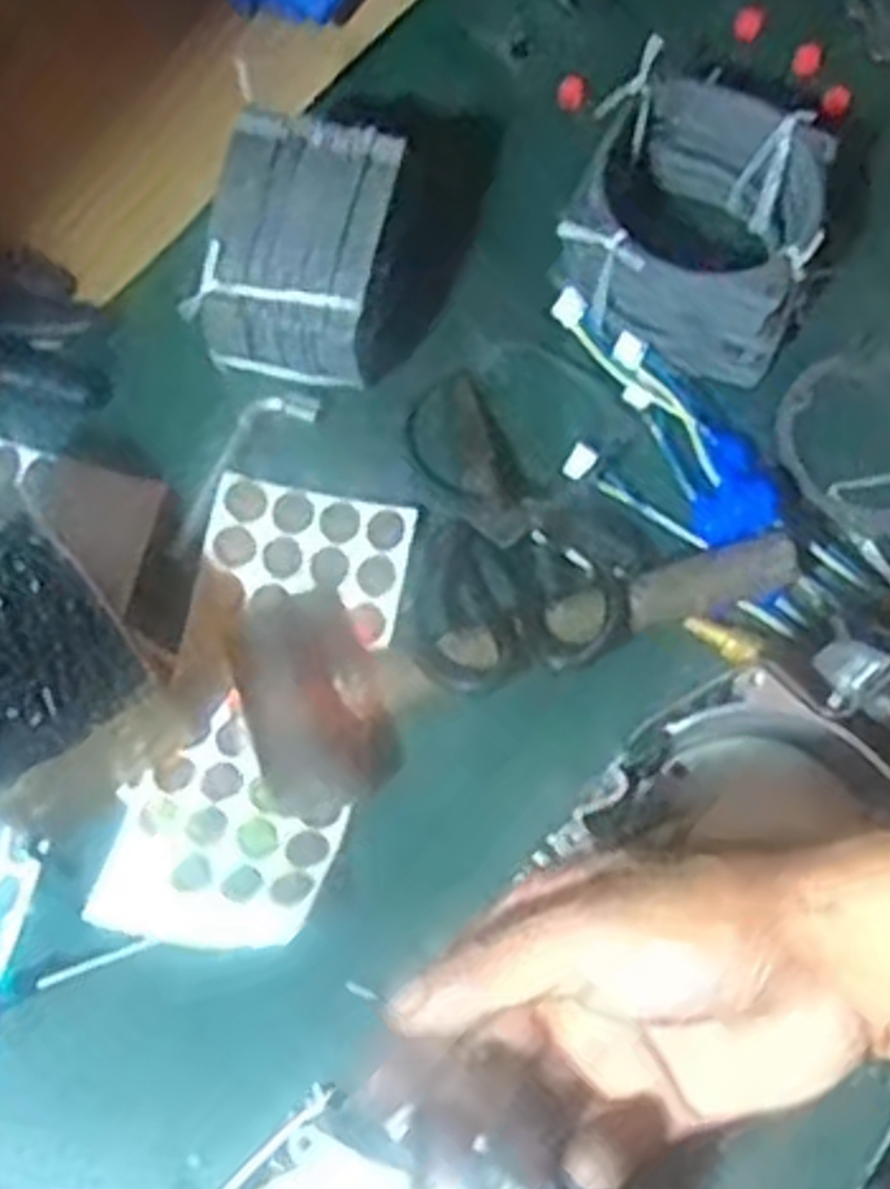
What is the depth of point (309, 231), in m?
0.663
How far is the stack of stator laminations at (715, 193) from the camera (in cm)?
73.3
